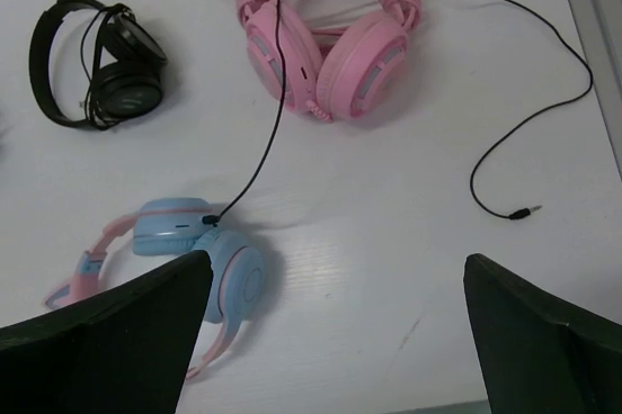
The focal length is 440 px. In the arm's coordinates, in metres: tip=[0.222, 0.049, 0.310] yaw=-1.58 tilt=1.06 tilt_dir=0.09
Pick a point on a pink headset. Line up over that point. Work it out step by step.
Pink headset: at (344, 84)
Where the gripper would land: (401, 279)
Offset right in the picture ≈ -0.040 m
Offset up in the picture ≈ 0.166 m
Picture right, in the arm's axes = (cos(yaw), sin(yaw)) = (cos(-1.58), sin(-1.58)) = (-0.009, -1.000)
Picture up, in the arm's axes = (-sin(yaw), cos(yaw)) = (1.000, -0.009)
Move = offset right × picture right + offset up × picture up = -0.040 × (-0.009, -1.000) + 0.166 × (1.000, -0.009) = (0.166, 0.039) m
Goal = tip + move = (0.222, 0.049) + (0.166, 0.039) = (0.388, 0.088) m
Distance to move = √(0.166² + 0.039²) = 0.171 m
Already lined up (within 0.02 m)? 0.171 ≥ 0.02, so no
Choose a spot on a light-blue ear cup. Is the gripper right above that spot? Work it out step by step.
Light-blue ear cup: at (170, 232)
Where the gripper would land: (401, 279)
Offset right in the picture ≈ -0.201 m
Offset up in the picture ≈ 0.041 m
Picture right, in the arm's axes = (cos(yaw), sin(yaw)) = (cos(-1.58), sin(-1.58)) = (-0.009, -1.000)
Picture up, in the arm's axes = (-sin(yaw), cos(yaw)) = (1.000, -0.009)
Move = offset right × picture right + offset up × picture up = -0.201 × (-0.009, -1.000) + 0.041 × (1.000, -0.009) = (0.043, 0.201) m
Goal = tip + move = (0.222, 0.049) + (0.043, 0.201) = (0.265, 0.250) m
Distance to move = √(0.043² + 0.201²) = 0.206 m
Lined up (within 0.02 m)? 0.206 ≥ 0.02, so no
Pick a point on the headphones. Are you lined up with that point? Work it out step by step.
Headphones: at (125, 88)
Where the gripper would land: (401, 279)
Offset right in the picture ≈ -0.272 m
Offset up in the picture ≈ 0.193 m
Picture right, in the arm's axes = (cos(yaw), sin(yaw)) = (cos(-1.58), sin(-1.58)) = (-0.009, -1.000)
Picture up, in the arm's axes = (-sin(yaw), cos(yaw)) = (1.000, -0.009)
Move = offset right × picture right + offset up × picture up = -0.272 × (-0.009, -1.000) + 0.193 × (1.000, -0.009) = (0.195, 0.270) m
Goal = tip + move = (0.222, 0.049) + (0.195, 0.270) = (0.417, 0.319) m
Distance to move = √(0.195² + 0.270²) = 0.333 m
Lined up (within 0.02 m)? 0.333 ≥ 0.02, so no
